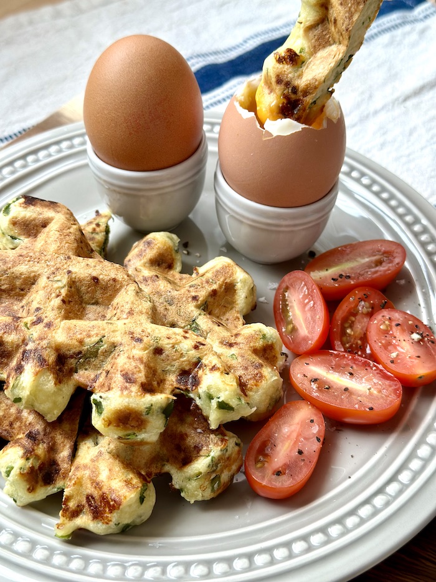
How wide must the gripper open to fit around the halved cherry tomato located at (346, 386)?
2.2 cm

The brown egg located at (143, 105): how wide?
4.3 cm

Along whichever side is longest, how long is the halved cherry tomato located at (346, 386)?
3.8 cm

Please report the distance between the lens and the cracked eggshell located at (280, 156).
32.1 cm

